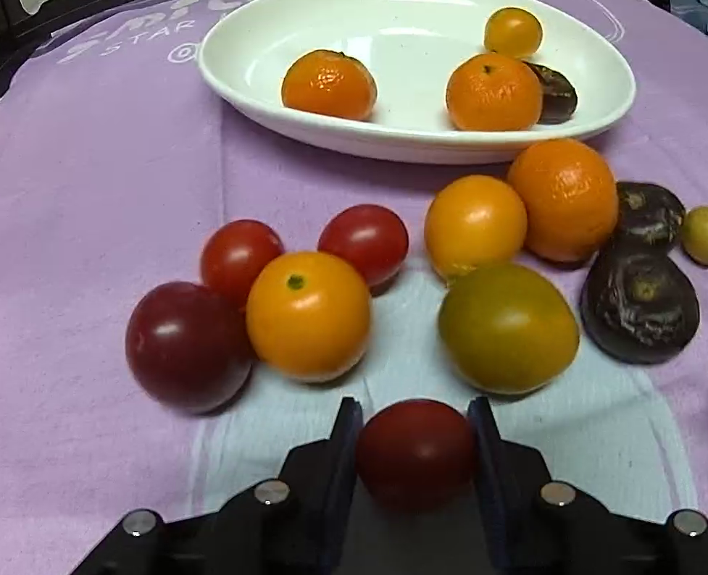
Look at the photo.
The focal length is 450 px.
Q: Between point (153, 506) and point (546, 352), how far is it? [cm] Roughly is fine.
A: I'd say 12 cm.
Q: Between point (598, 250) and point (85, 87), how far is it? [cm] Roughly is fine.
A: I'd say 35 cm.
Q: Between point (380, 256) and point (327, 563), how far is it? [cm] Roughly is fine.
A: I'd say 9 cm.
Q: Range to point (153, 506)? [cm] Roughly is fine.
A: The depth is 11 cm.
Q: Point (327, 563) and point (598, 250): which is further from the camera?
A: Point (598, 250).
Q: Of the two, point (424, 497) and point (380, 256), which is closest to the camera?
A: Closer: point (424, 497)
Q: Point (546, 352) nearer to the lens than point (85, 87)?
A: Yes
